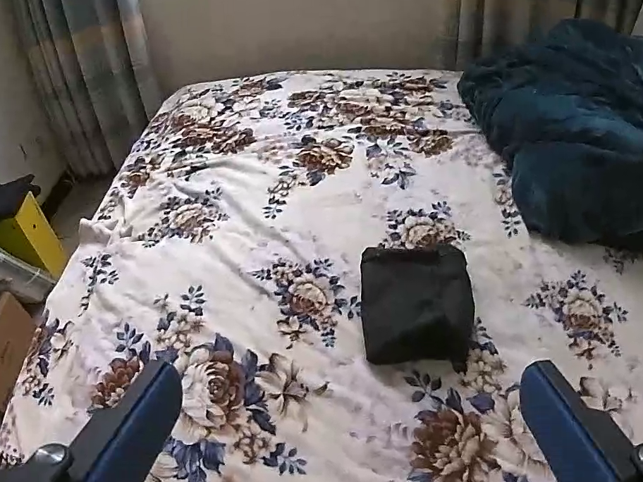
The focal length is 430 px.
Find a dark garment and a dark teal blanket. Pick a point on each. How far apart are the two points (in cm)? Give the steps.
Dark garment: at (417, 300), depth ~ 76.2 cm
Dark teal blanket: at (625, 141), depth ~ 80.7 cm
Gap in the image plane ~ 59.4 cm
Depth gap = 80.7 - 76.2 = 4.5 cm
Total distance = sqrt(gap in the image plane**2 + depth gap**2) = sqrt(59.4**2 + 4.5**2) = 59.6 cm
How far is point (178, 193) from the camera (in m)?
1.080
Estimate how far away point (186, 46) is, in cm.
164.6
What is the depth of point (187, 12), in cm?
153.9
